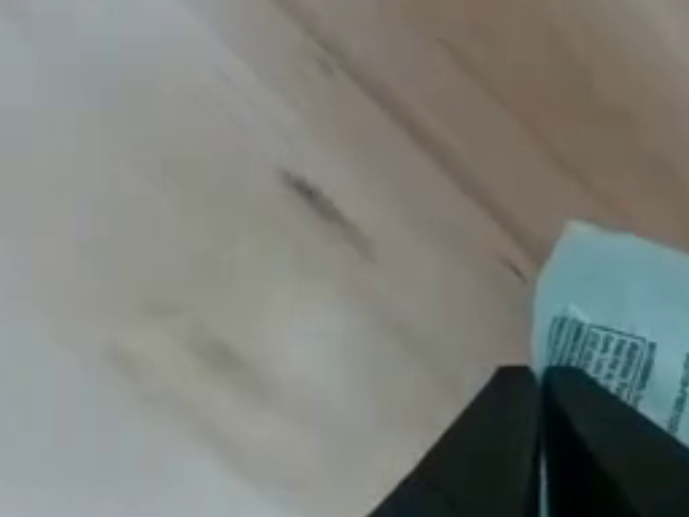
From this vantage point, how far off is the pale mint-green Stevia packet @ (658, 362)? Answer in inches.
roughly 4.4 inches
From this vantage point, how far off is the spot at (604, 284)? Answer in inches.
roughly 4.4 inches
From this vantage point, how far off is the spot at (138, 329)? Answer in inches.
roughly 4.8 inches
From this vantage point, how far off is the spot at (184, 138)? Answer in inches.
roughly 4.6 inches
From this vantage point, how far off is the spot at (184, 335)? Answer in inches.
roughly 4.8 inches
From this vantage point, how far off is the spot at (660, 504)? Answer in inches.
roughly 2.6 inches
